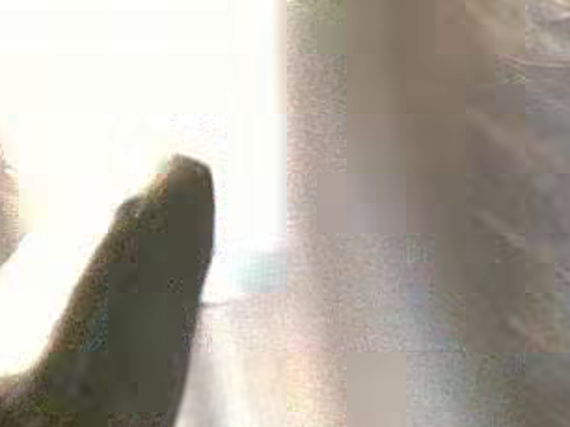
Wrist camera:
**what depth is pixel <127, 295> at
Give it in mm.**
72 mm.

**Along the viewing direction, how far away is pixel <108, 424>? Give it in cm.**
6.8 cm.

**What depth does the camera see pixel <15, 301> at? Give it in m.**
0.070 m.

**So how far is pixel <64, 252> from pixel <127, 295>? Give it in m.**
0.008 m.

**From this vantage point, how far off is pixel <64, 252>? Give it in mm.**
74 mm.

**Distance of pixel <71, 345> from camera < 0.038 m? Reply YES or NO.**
NO.

